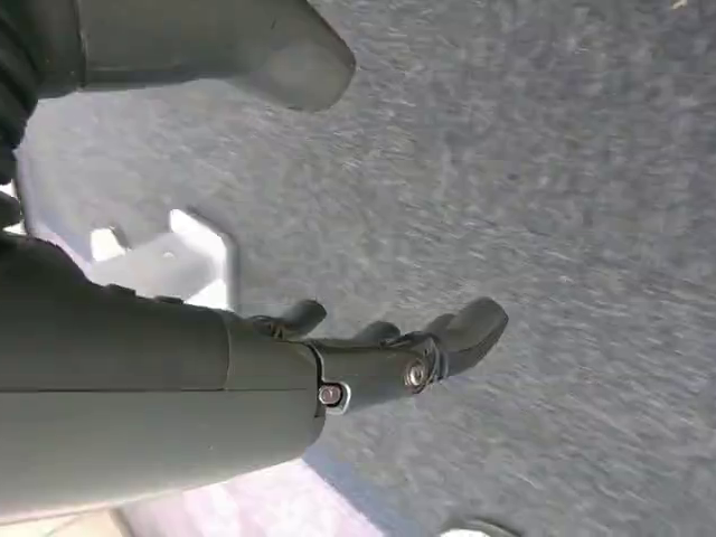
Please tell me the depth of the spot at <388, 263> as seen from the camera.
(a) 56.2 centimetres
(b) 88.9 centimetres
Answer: b
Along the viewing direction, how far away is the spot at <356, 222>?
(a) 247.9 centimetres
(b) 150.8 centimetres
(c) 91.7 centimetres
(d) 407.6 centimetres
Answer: c
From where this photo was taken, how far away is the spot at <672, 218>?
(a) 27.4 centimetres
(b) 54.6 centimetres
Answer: b
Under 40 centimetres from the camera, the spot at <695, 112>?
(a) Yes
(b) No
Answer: b
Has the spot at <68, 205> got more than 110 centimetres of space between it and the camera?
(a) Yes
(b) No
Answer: a
